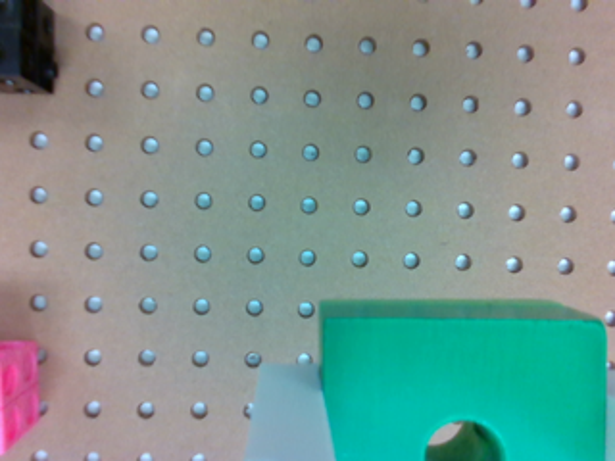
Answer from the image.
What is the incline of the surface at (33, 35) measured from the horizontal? 89 degrees
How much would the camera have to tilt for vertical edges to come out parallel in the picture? 86 degrees
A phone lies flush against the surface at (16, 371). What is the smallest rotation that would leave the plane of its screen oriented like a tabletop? 88 degrees
